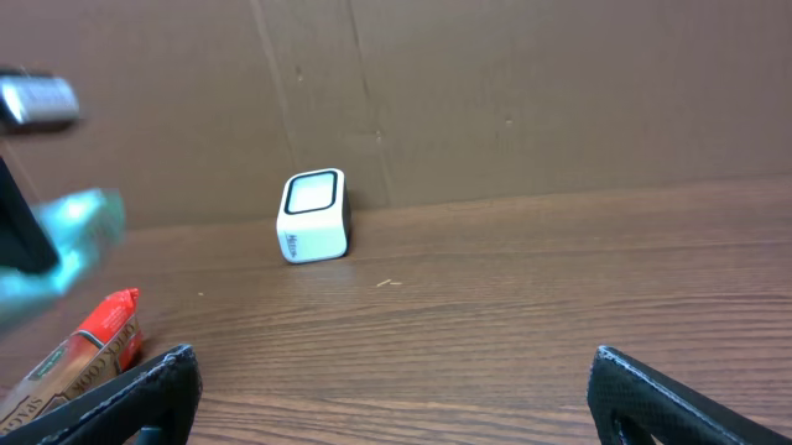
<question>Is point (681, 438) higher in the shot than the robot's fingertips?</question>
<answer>No.</answer>
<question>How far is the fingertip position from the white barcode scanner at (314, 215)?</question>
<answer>The fingertips are 44.2 cm from the white barcode scanner at (314, 215).</answer>
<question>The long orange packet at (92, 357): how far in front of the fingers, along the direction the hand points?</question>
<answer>19.9 cm from the fingertips.</answer>
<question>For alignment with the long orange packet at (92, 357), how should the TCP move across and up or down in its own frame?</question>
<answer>In the gripper frame, pointing the fingers straight at the long orange packet at (92, 357) calls for a shift of 27.0 cm left and 18.9 cm down.</answer>
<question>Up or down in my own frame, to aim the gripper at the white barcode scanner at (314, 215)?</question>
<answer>To aim directly at the white barcode scanner at (314, 215), the end effector must shift, in its own frame, down.</answer>
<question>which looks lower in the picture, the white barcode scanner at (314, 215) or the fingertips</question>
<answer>In the picture, the fingertips appear lower than the white barcode scanner at (314, 215).</answer>
